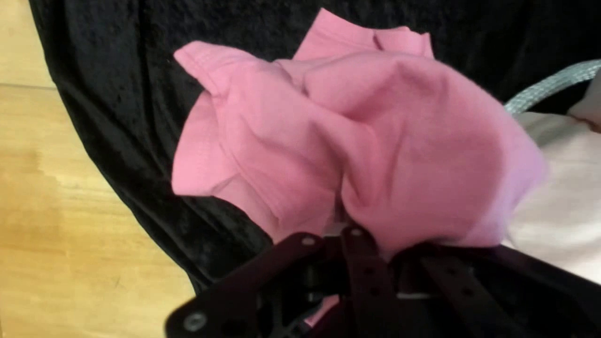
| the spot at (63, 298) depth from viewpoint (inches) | 12.8 |
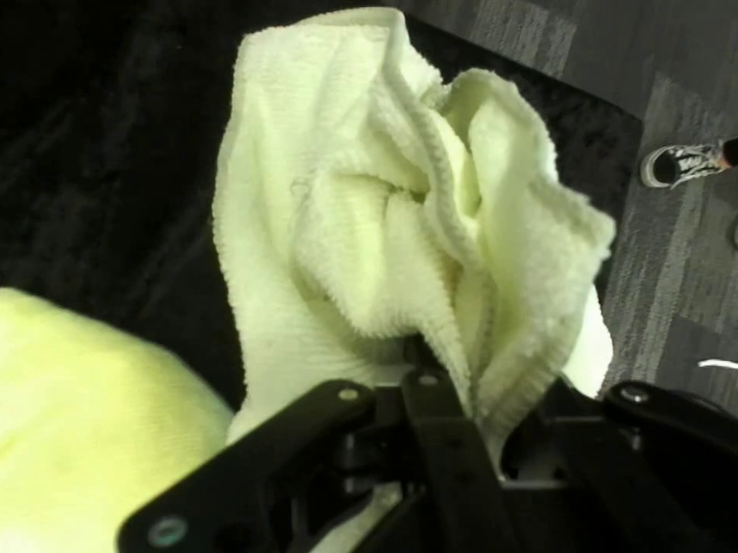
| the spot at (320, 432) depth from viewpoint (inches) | 4.2 |
